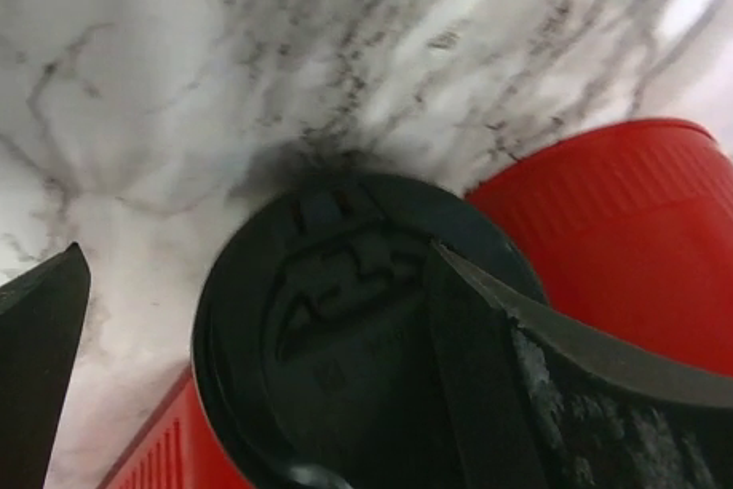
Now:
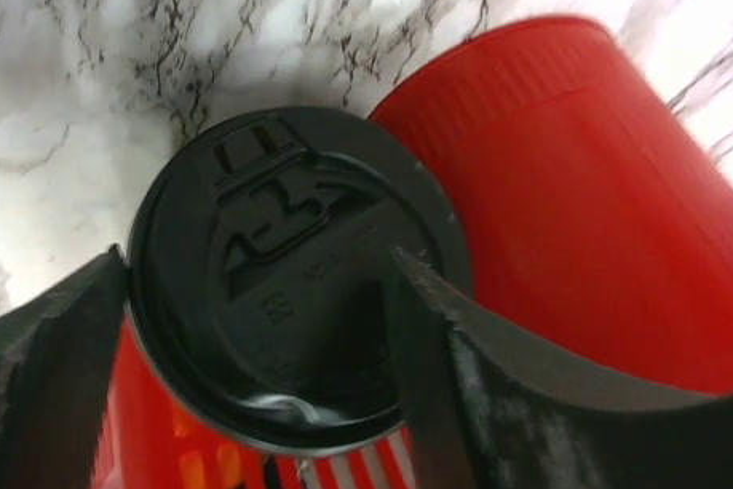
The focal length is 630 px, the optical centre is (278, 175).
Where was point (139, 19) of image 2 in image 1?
[325, 85]
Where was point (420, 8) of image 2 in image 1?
[577, 102]
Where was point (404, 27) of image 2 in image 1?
[557, 119]
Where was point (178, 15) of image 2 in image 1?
[361, 84]
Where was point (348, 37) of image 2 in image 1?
[503, 122]
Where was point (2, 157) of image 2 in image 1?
[151, 201]
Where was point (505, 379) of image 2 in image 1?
on the gripper
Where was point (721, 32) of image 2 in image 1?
out of view
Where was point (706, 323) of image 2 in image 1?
out of view
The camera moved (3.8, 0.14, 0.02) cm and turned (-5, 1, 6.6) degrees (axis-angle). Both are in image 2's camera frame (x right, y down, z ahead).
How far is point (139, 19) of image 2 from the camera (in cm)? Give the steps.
Same point in image 1: (325, 85)
Lens distortion: small
Corrected for the turn = (325, 85) rotated by (5, -1, -6.6) degrees = (301, 24)
Shift in x = 301 - 139 = 162 px
Pixels from centre = 301 - 278 = 23 px
Depth = (focal length × move right - pixels from centre × move ahead) / shift = (630 × 3.8 - 23 × 0.02) / 162 = (2394 - 0.46) / 162 = 2393.54 / 162 = 14.8 cm
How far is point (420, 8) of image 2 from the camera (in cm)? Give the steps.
Same point in image 1: (577, 102)
Lens distortion: small
Corrected for the turn = (577, 102) rotated by (5, -1, -6.6) degrees = (555, 13)
Shift in x = 555 - 420 = 135 px
Pixels from centre = 555 - 278 = 277 px
Depth = (focal length × move right - pixels from centre × move ahead) / shift = (630 × 3.8 - 277 × 0.02) / 135 = (2394 - 5.54) / 135 = 2388.46 / 135 = 17.7 cm
